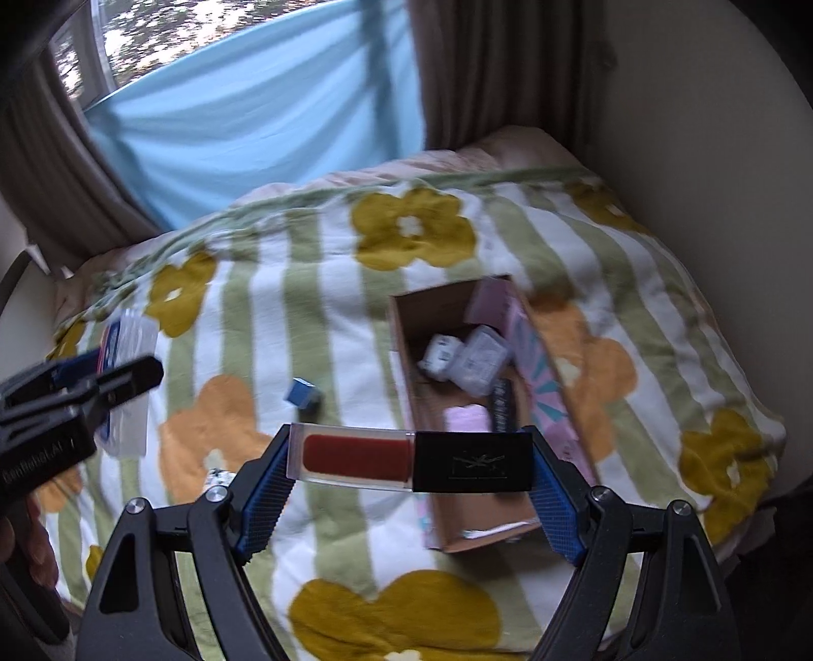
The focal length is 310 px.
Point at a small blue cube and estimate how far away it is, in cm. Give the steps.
Location: (303, 392)
Endpoints: (290, 388), (318, 403)
Apparent span = sqrt((318 - 290)^2 + (403 - 388)^2) = 32 px
Real span ≈ 4.6 cm
Depth = focal length * real span / apparent span = 310 * 4.6 / 32 = 44.6 cm
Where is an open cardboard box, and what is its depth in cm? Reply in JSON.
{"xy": [457, 407], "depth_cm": 39.2}
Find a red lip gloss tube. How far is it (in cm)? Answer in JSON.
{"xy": [406, 460], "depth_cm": 9.3}
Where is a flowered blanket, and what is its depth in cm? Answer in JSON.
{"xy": [305, 305], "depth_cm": 51.0}
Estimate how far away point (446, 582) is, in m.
0.261
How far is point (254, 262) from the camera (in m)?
0.603
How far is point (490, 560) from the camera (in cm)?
27.4
